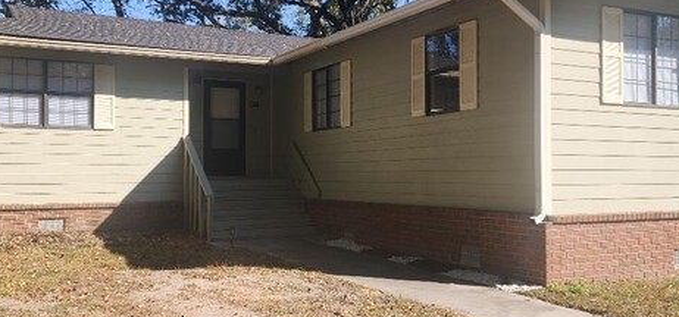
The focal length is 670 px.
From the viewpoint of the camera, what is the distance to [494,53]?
28.1 feet

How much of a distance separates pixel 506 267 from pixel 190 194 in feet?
20.7

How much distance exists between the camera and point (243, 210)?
12200 mm

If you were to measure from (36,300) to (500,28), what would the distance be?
6.16 meters

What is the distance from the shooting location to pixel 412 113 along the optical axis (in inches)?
399

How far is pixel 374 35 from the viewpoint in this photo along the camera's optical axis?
36.5 ft

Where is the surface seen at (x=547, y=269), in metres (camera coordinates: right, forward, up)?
(2.35, 7.64, -1.26)

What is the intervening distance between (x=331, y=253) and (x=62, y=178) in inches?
195

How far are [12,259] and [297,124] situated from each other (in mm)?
6048

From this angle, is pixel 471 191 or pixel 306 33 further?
pixel 306 33

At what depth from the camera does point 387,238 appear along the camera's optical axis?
35.0 ft

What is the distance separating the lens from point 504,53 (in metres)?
8.38

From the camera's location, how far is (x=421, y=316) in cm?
625

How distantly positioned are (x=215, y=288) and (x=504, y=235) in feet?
11.6

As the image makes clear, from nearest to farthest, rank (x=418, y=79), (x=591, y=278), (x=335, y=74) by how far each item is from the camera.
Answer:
(x=591, y=278) → (x=418, y=79) → (x=335, y=74)

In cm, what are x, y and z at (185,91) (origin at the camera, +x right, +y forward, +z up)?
(-292, 1270, 127)

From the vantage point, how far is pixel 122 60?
39.6 ft

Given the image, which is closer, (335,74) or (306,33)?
(335,74)

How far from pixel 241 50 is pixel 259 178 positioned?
263cm

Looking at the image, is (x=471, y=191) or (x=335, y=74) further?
(x=335, y=74)

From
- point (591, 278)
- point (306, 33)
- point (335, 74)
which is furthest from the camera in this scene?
point (306, 33)

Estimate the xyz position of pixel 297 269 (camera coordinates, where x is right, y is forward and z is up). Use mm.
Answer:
(-555, 8881, -1468)

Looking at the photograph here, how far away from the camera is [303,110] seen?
13.3 m
